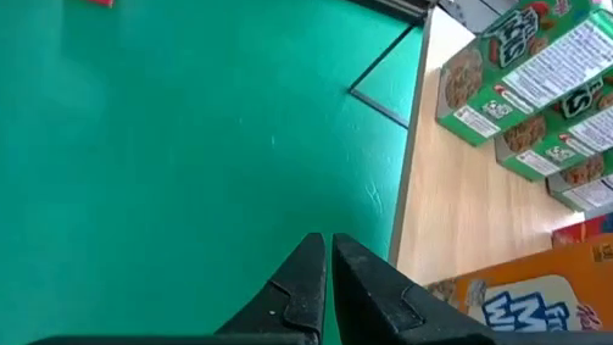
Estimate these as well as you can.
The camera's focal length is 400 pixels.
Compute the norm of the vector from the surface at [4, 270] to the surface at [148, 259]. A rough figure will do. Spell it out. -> nine centimetres
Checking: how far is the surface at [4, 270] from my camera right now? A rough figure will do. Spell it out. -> twenty-six centimetres
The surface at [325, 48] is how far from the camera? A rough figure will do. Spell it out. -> fifty-two centimetres
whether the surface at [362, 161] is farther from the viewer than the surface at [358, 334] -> yes
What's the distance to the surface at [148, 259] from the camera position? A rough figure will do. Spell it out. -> thirty-one centimetres
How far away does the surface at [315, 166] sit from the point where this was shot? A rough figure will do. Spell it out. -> forty-three centimetres
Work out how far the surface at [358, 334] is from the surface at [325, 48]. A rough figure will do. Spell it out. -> forty-nine centimetres
